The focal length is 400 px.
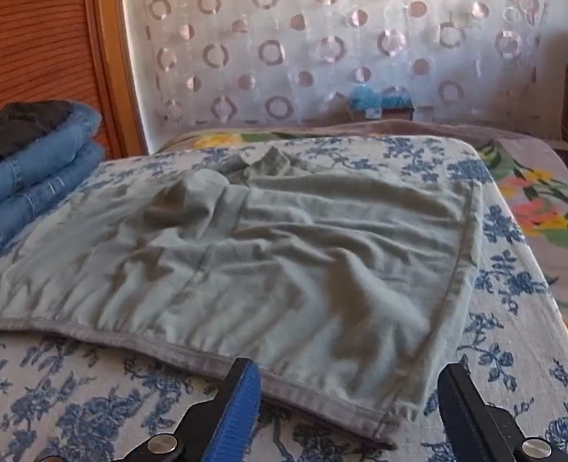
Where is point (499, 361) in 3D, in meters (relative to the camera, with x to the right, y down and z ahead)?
(0.103, 0.063, 0.166)

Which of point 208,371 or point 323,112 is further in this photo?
point 323,112

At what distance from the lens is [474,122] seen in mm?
1900

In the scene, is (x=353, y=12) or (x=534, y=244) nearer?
(x=534, y=244)

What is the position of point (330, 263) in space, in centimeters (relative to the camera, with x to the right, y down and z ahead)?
(2.9, 2.1, 25.1)

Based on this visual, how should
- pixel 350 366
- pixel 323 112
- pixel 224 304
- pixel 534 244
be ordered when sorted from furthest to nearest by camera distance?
pixel 323 112 > pixel 534 244 > pixel 224 304 > pixel 350 366

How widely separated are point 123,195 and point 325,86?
183.5cm

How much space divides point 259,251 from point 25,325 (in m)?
0.180

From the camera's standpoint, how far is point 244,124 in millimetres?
2260

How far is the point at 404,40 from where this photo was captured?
1.843 meters

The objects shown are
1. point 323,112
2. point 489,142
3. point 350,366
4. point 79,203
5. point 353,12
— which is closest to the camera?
point 350,366

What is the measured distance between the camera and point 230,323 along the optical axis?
21.8 centimetres

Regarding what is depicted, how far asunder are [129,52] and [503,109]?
85.97 inches

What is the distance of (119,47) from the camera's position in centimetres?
206.9

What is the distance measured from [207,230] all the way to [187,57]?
2.143 meters

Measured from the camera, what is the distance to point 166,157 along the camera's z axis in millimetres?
531

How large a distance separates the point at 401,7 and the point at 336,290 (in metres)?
2.004

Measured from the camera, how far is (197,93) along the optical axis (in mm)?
2233

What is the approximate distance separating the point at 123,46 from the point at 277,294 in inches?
94.96

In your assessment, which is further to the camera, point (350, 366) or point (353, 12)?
point (353, 12)

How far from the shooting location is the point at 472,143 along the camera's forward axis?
3.976ft

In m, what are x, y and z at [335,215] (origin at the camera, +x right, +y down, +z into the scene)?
(0.040, -0.013, 0.312)

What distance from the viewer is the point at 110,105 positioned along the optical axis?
1.370 meters
